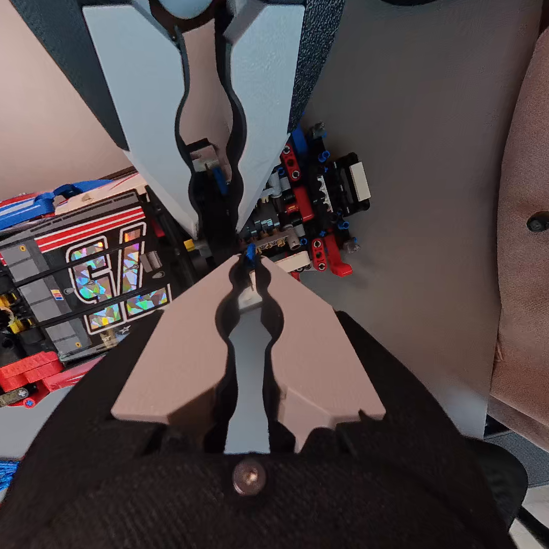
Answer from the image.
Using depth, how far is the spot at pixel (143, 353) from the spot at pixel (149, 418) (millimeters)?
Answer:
21 millimeters
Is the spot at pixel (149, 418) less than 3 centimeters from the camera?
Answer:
Nope
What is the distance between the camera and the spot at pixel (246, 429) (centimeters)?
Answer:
24.3 centimeters
